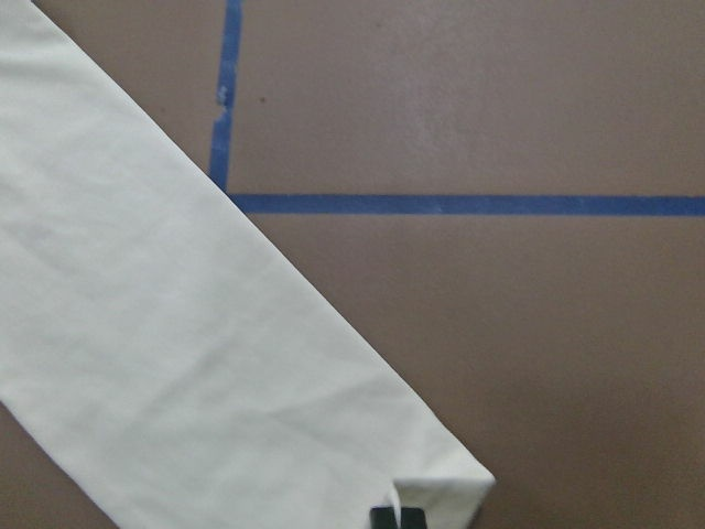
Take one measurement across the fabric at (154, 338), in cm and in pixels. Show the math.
True size: about 14.0 cm
Edges: (43, 446), (261, 235)
Size in pixels = sqrt((261 - 43)^2 + (446 - 235)^2) = 303 px
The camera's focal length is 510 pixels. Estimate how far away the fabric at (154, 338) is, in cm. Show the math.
Distance = focal length * true size / size in pixels = 510 * 14.0 / 303 = 23.6 cm
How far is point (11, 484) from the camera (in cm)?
23.1
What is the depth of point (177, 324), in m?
0.243
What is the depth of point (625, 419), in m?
0.222
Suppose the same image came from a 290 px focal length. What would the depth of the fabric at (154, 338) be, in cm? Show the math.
Distance = focal length * true size / size in pixels = 290 * 14.0 / 303 = 13.4 cm
